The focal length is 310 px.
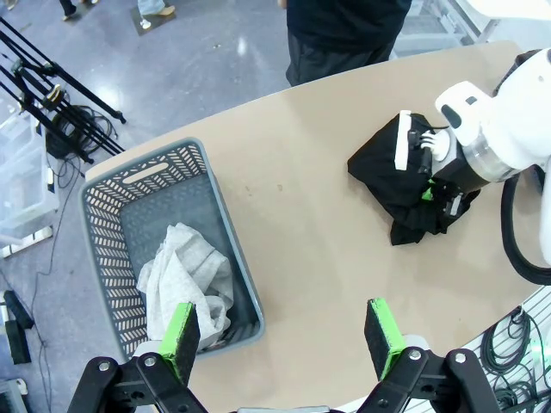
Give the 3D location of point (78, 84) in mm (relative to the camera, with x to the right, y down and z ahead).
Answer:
(-881, -551, 1131)

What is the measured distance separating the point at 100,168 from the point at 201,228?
268 mm

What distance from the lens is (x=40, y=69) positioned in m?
0.88

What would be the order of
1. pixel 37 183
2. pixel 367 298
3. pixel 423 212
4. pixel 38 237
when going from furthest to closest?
pixel 37 183
pixel 38 237
pixel 367 298
pixel 423 212

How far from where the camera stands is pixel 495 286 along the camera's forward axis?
0.49 metres

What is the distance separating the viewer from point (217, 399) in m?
0.47

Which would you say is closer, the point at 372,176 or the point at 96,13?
the point at 372,176

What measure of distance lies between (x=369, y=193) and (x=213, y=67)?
1.44 meters

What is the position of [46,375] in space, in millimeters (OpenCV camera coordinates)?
(-1373, 1016, 1300)

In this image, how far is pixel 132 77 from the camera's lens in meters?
1.68

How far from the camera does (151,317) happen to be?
40.7cm

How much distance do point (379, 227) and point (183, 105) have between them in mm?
1397

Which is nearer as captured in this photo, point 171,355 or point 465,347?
point 171,355

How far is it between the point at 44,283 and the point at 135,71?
139.8cm

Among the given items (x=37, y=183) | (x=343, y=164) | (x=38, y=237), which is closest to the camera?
(x=343, y=164)

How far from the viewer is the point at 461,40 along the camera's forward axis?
1.55 m

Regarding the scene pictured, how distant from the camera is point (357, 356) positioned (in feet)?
1.57

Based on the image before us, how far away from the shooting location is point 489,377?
56.4 cm

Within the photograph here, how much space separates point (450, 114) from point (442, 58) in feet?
1.41

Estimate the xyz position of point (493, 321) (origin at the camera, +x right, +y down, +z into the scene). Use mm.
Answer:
(433, 225, 474)

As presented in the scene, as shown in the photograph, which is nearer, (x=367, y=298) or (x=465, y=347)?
(x=367, y=298)

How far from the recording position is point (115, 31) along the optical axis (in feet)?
5.90

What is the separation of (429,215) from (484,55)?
52.0 cm
